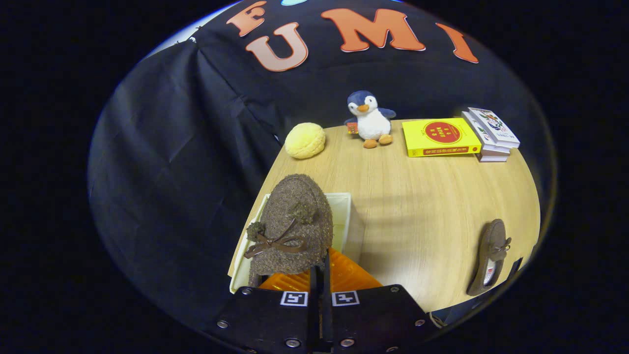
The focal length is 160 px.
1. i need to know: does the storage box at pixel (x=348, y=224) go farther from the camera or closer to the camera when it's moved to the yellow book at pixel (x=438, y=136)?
farther
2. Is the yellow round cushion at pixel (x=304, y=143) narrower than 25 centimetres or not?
Yes
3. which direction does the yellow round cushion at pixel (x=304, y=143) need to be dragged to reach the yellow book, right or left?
right
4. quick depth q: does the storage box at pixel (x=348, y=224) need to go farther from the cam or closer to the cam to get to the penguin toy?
farther
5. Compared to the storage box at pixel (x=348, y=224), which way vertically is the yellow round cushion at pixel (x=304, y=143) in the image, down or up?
up
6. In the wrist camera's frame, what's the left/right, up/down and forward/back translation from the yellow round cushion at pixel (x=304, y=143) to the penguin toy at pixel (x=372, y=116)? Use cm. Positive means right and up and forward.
+22.8, +9.3, -8.3
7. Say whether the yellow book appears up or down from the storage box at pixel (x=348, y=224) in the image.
up
